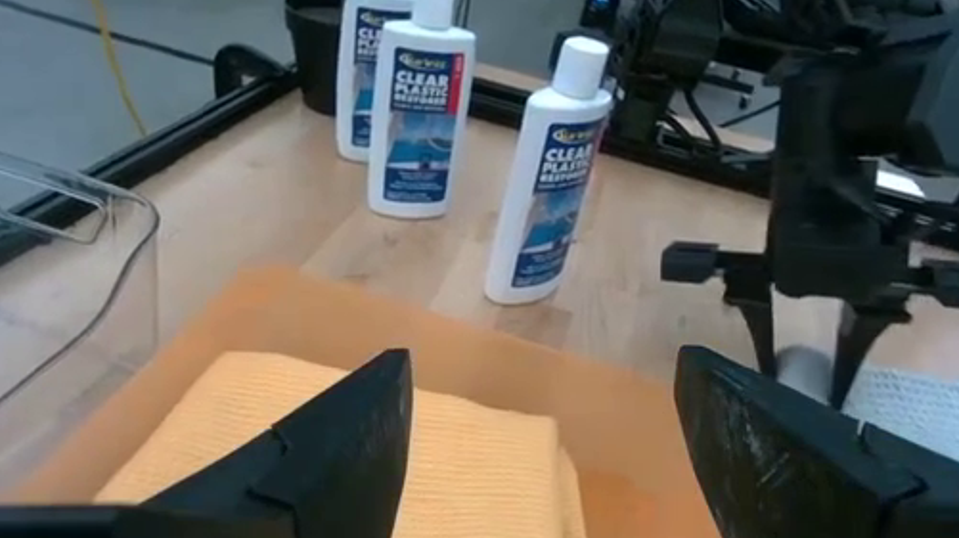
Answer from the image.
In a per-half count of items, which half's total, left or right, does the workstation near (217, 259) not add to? right
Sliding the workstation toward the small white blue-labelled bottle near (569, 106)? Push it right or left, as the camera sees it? right
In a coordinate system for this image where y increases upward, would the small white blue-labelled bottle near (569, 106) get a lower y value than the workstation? no
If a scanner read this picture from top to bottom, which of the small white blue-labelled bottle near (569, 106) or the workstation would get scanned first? the small white blue-labelled bottle
